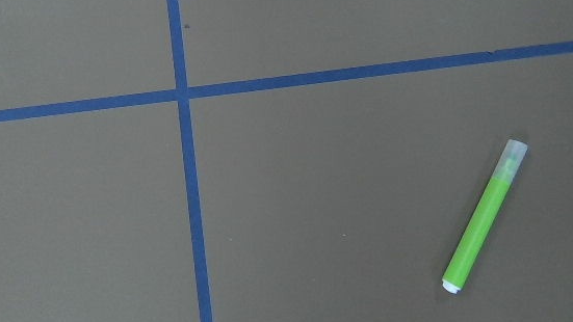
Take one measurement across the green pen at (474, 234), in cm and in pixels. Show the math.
Physical size ≈ 13.7 cm
Endpoints: (448, 291), (519, 141)
Apparent size = √((519 - 448)² + (291 - 141)²) = 166 px
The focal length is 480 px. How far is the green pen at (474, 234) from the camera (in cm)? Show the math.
Depth = focal length × physical size / apparent size = 480 × 13.7 / 166 = 39.6 cm
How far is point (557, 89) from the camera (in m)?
0.41
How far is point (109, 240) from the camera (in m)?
0.41
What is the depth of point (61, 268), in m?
0.41
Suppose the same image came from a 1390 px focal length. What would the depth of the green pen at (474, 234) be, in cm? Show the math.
Depth = focal length × physical size / apparent size = 1390 × 13.7 / 166 = 114.7 cm
